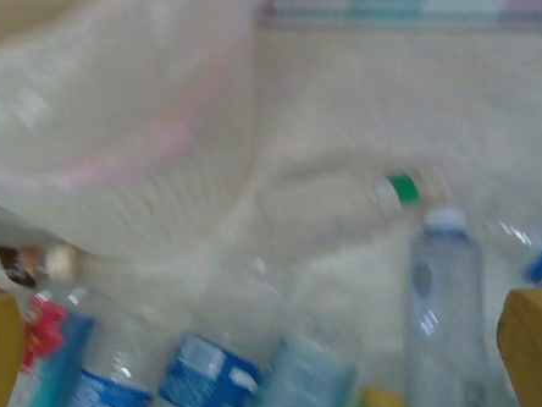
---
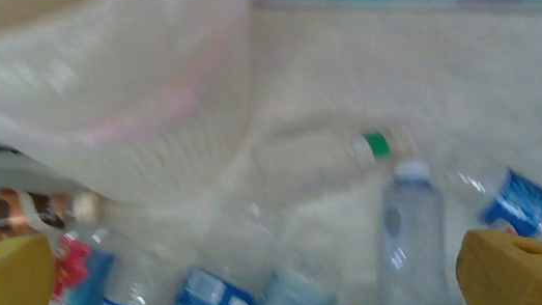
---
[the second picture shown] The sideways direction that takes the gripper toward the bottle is right.
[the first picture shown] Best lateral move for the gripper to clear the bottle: left.
